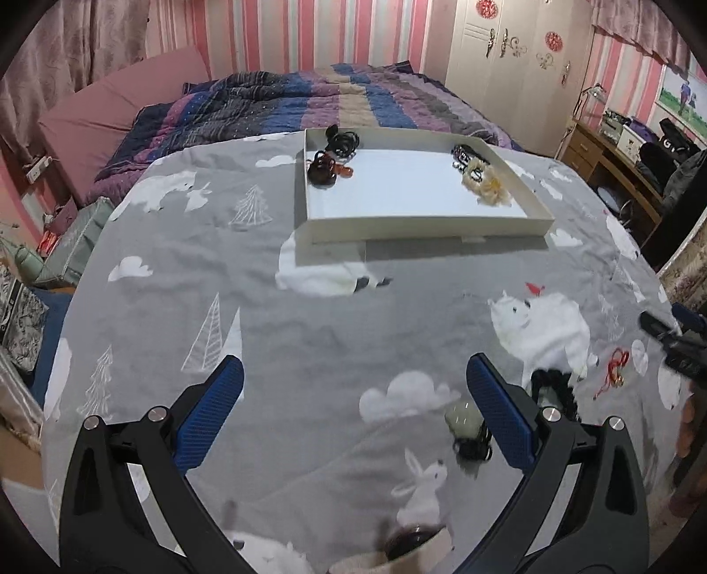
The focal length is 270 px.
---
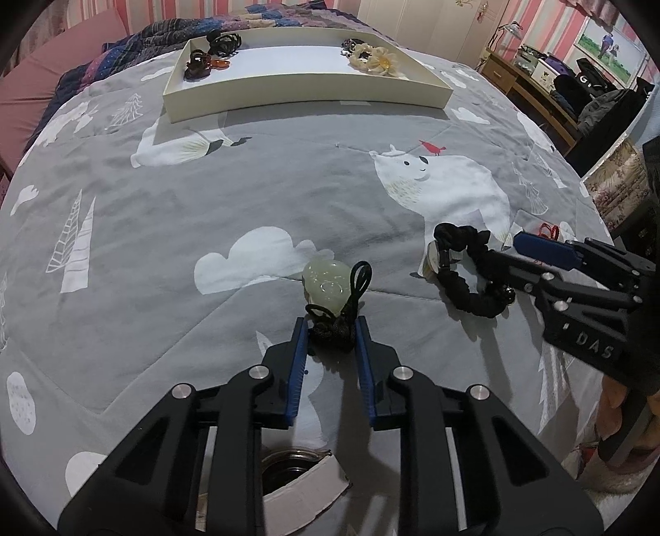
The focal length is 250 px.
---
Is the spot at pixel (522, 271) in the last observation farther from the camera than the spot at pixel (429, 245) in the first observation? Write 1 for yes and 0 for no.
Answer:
0
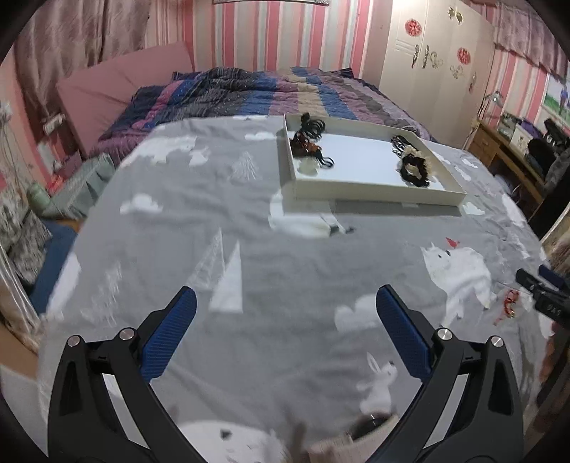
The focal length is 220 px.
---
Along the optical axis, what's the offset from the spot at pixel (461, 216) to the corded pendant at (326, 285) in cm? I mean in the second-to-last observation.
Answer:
-5 centimeters.
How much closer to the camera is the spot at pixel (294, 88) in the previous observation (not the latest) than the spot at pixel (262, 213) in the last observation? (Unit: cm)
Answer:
8 centimeters.
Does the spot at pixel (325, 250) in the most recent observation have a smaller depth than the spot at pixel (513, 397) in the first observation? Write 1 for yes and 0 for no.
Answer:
0
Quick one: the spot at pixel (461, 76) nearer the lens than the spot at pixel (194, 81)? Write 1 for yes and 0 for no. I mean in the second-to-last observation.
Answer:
0
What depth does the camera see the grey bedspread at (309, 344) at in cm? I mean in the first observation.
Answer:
22 centimeters.
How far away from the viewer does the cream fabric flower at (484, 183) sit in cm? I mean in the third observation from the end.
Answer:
35 centimeters.
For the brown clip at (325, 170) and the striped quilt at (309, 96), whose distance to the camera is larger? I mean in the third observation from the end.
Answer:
The striped quilt.
